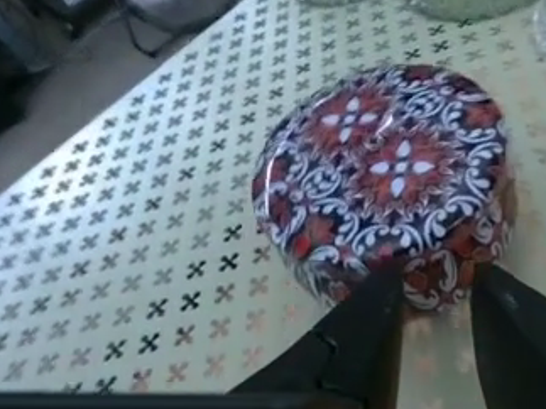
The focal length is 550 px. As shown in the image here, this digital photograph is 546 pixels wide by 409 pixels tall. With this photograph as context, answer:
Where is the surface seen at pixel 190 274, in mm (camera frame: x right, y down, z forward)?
(-25, 22, 185)

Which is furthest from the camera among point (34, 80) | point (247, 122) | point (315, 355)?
point (34, 80)

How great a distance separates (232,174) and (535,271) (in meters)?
0.114

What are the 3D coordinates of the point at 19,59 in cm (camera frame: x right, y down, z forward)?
(-124.0, -72.7, 301.2)

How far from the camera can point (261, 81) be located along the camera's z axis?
9.40 inches

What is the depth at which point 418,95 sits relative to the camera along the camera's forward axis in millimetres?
139

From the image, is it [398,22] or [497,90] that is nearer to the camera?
[497,90]

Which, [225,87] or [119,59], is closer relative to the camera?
[225,87]

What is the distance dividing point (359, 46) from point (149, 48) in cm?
260.3

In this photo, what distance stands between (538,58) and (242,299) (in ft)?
0.424

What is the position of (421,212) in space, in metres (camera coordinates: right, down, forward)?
(0.032, 0.002, 0.115)

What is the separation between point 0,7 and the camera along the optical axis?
120.89 inches

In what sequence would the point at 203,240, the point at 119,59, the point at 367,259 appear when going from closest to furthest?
the point at 367,259 < the point at 203,240 < the point at 119,59

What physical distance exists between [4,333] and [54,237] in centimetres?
3.8

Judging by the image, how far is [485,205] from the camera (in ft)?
0.367

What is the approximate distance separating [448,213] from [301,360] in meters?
0.059

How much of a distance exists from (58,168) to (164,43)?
254.5 centimetres

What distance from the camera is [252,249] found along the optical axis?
18.0 centimetres

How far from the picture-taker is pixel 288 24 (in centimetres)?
26.0

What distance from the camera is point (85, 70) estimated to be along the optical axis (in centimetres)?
278.8

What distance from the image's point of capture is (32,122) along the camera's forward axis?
104.07 inches

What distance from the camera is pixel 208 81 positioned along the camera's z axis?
0.256 meters

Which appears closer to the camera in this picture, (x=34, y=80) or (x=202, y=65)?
(x=202, y=65)
